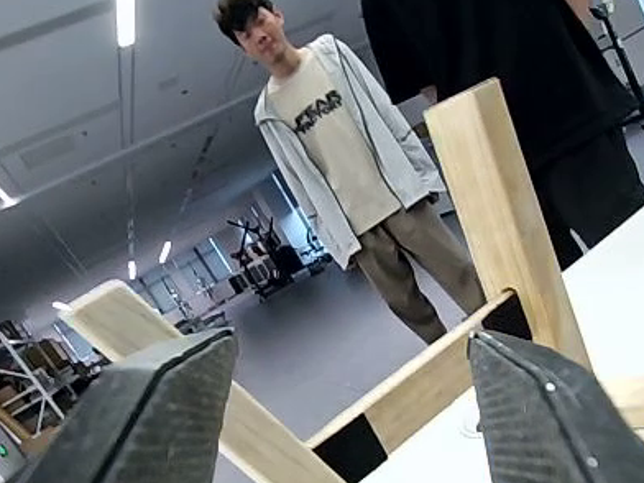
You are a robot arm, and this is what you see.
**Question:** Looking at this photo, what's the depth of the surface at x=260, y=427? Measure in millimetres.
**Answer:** 163

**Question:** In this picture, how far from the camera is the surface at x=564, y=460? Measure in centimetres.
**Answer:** 5.5

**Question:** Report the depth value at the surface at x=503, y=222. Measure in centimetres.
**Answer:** 22.9

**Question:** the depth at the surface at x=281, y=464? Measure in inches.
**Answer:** 6.4

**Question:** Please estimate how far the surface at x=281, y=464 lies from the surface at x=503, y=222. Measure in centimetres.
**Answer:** 14.6

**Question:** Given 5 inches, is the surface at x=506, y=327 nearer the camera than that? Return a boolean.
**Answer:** False

